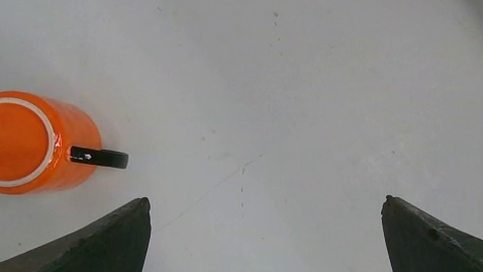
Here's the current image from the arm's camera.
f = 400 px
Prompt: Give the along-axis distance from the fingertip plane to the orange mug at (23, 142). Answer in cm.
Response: 12.7 centimeters

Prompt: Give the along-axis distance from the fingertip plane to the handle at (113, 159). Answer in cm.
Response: 14.1 centimeters

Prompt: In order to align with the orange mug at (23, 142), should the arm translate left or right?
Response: Left

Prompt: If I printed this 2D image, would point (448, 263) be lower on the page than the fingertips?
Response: Yes

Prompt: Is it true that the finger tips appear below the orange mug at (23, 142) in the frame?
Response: Yes

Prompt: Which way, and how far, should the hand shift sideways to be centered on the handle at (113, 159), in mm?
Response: 137 millimeters to the left

